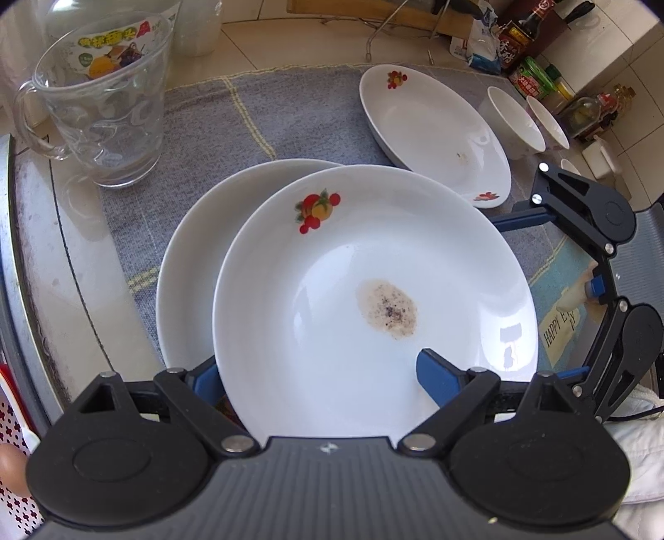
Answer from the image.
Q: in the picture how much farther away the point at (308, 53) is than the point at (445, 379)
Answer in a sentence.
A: My estimate is 16.3 cm.
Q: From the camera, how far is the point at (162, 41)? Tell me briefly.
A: Close to 10.0 cm.
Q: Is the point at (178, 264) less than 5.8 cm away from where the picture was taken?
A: no
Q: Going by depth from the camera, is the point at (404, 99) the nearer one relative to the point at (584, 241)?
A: no
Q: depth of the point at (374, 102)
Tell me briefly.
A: 26.6 cm.
